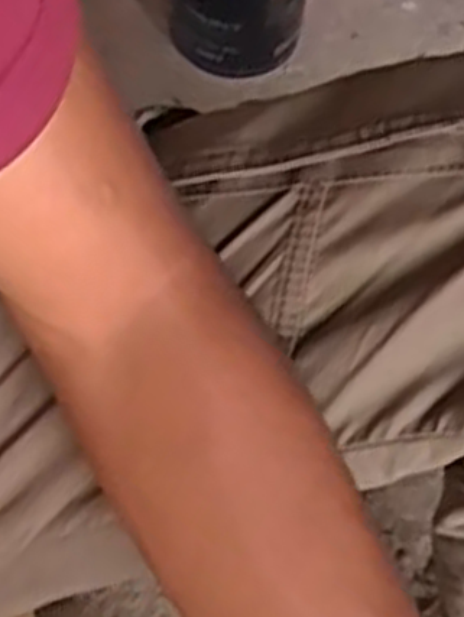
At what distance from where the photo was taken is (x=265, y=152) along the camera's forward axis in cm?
40.6

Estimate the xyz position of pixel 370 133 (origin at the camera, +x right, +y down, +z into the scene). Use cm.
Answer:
(4.9, -6.1, 39.1)

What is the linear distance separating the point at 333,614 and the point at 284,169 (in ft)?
0.514

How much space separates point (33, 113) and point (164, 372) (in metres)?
0.091

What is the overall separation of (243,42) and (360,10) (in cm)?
14.9

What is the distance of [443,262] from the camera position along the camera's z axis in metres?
0.384

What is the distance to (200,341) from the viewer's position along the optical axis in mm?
348

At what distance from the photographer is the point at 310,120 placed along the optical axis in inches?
15.99

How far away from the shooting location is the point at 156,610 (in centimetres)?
76.3

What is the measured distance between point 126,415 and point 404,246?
114mm

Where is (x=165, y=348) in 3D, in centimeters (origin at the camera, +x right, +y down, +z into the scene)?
(-2.0, 1.2, 34.6)

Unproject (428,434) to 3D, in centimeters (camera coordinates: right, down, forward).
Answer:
(7.0, 4.5, 40.1)

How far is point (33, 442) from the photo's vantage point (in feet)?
1.412

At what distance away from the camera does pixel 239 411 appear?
0.347m

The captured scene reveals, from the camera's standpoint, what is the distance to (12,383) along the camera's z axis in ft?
1.396

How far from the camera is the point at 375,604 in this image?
34.2 centimetres

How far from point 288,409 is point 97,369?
0.203 ft
